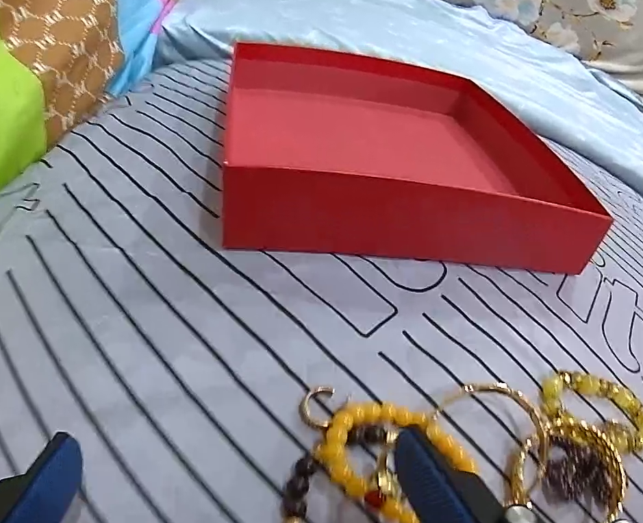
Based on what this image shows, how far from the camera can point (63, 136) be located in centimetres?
27.9

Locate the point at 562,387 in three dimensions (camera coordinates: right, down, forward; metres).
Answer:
(0.131, 0.060, 0.190)

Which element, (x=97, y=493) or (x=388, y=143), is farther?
(x=388, y=143)

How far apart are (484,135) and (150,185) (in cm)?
30.8

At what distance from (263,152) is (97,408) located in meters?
0.205

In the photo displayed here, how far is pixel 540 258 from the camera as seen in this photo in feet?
0.784

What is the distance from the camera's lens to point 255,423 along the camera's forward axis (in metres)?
0.147

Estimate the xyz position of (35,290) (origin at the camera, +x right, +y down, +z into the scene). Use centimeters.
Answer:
(-13.4, 1.1, 16.6)

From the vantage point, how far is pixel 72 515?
10.4cm

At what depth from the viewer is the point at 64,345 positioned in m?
0.150

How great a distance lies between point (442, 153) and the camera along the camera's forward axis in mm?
346

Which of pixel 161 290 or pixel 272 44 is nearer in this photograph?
pixel 161 290

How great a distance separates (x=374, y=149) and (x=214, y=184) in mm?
135

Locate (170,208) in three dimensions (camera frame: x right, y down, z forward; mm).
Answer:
(-84, -32, 227)

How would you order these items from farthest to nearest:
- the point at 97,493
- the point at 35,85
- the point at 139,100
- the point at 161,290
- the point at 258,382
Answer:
the point at 139,100, the point at 35,85, the point at 161,290, the point at 258,382, the point at 97,493

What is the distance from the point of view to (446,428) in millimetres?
162

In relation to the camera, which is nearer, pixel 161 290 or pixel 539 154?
pixel 161 290

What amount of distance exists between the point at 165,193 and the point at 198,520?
183mm

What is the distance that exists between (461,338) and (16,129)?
0.305 metres

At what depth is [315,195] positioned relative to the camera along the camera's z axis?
7.64 inches

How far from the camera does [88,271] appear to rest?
7.13 inches

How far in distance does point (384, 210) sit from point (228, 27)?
0.376 m

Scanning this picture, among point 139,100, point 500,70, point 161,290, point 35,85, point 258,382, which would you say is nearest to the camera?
point 258,382
